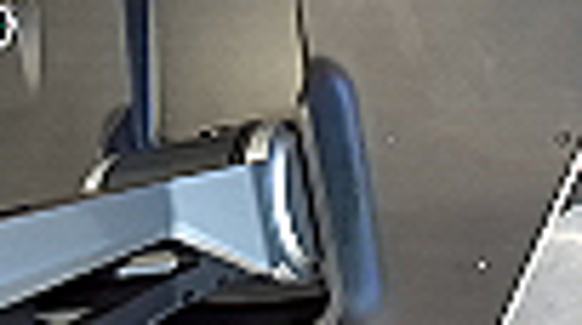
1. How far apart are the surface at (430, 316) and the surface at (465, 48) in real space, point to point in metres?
0.205 metres
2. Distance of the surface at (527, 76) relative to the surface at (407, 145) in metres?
0.100 metres
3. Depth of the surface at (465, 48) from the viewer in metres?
0.390 metres
